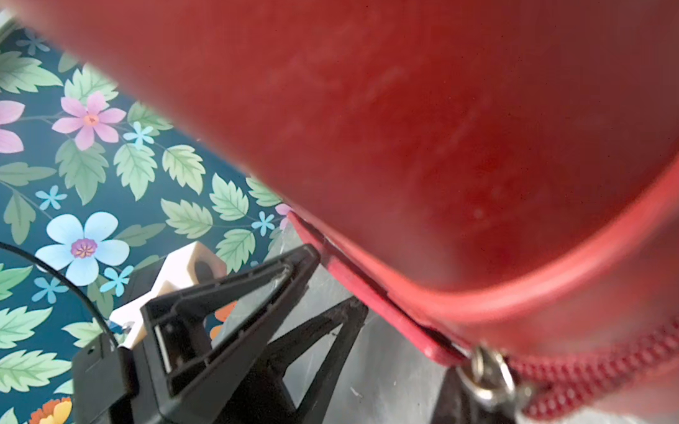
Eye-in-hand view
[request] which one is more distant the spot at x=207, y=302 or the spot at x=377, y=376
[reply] The farther one is the spot at x=377, y=376.
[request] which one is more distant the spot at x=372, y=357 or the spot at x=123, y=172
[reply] The farther one is the spot at x=123, y=172.
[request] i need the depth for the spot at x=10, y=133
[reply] It's 644 mm away.
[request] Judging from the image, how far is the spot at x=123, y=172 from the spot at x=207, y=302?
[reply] approx 491 mm
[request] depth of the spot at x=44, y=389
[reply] I'd say 705 mm.
